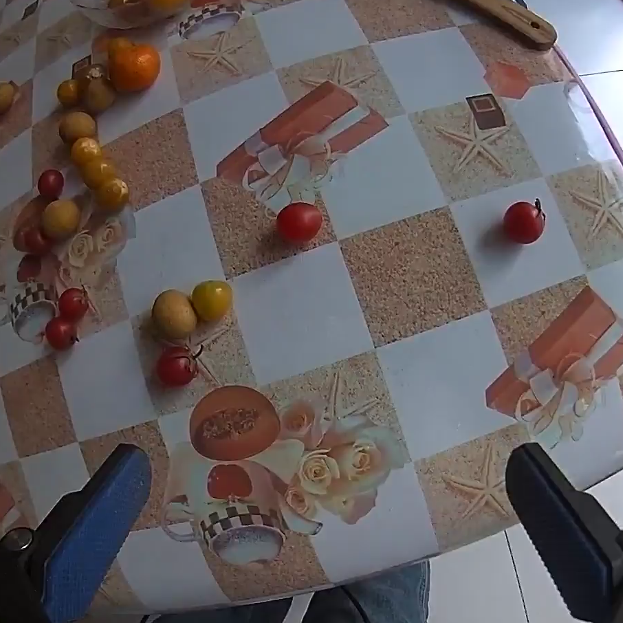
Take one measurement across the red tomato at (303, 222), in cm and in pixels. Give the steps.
Actual span ≈ 2.4 cm
Edge pixels: (276, 222), (322, 222)
Span in the image = 322 - 276 = 46 px
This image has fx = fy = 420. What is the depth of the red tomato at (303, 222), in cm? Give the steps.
Distance = focal length · actual span / span in the image = 420 · 2.4 / 46 = 21.9 cm
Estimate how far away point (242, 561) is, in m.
0.217
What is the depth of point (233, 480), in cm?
22.4
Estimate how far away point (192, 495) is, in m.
0.224
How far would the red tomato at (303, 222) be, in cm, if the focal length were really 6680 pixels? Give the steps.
Distance = focal length · actual span / span in the image = 6680 · 2.4 / 46 = 348.5 cm
